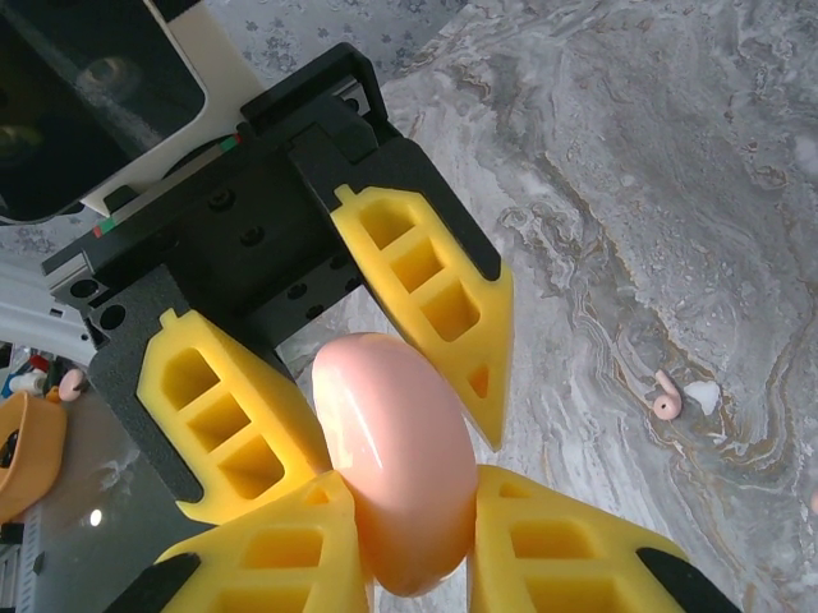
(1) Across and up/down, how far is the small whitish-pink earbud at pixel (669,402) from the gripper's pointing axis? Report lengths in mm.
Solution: right: 161 mm, then down: 119 mm
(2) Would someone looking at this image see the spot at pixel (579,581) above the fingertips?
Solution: no
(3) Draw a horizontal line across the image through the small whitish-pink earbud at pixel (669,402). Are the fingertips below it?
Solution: yes
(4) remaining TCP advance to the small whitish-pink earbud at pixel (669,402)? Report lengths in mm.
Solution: roughly 186 mm
